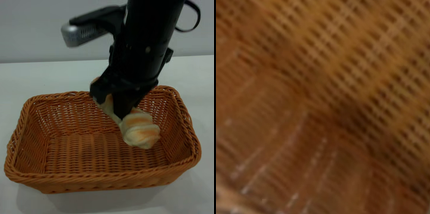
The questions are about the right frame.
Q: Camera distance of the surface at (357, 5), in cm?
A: 23.5cm.
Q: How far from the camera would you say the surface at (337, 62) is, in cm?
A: 24.1cm.
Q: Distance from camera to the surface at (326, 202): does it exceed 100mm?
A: Yep.
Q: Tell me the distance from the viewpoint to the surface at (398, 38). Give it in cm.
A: 23.5cm.
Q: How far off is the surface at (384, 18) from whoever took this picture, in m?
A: 0.234m.
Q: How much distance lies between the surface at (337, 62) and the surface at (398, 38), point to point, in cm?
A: 3.4cm.
